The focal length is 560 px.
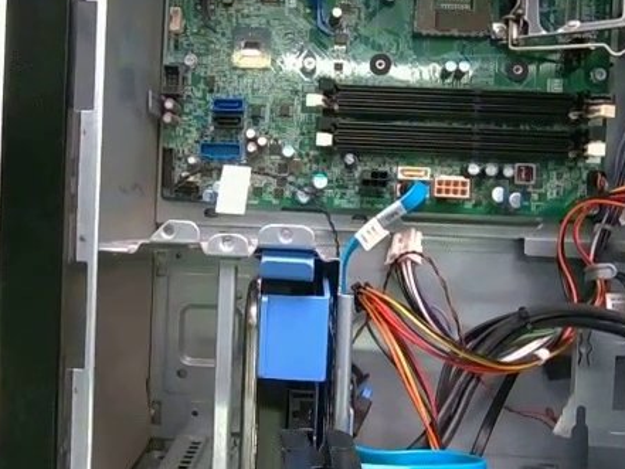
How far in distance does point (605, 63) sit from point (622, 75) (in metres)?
0.02

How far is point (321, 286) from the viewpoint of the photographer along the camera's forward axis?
0.18 m

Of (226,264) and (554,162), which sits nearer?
(226,264)

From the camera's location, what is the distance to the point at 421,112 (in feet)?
1.00

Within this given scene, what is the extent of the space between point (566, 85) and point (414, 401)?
18.9cm

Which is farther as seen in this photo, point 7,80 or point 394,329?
point 394,329

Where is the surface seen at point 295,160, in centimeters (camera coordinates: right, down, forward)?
(-1.0, -4.0, 30.8)

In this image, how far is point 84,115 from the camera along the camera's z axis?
0.523 ft

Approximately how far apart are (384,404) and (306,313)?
0.18m

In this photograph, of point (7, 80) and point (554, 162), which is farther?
point (554, 162)

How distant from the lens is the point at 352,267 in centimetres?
32.1

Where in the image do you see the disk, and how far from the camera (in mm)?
[295,335], 172 mm

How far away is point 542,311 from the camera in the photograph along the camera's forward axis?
0.876ft

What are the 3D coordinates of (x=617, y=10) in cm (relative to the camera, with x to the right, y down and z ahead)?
(16.0, -11.8, 30.2)

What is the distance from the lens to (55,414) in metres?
0.16

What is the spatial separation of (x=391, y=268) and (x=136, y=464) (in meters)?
0.17

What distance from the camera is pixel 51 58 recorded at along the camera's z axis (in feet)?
0.50

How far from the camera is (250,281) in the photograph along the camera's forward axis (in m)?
0.18
